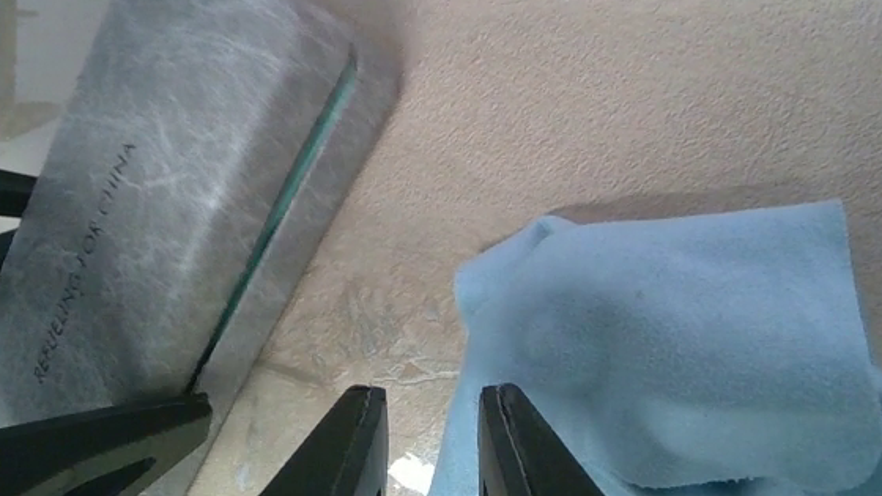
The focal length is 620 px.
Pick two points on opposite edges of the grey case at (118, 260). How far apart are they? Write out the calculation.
Actual size ≈ 7.1 cm
Edges: (25, 211), (269, 340)
Size in the image = √((269 − 25)² + (340 − 211)²) = 276 px
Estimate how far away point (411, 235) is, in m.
0.140
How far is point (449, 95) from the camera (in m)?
0.137
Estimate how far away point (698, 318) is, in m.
0.090
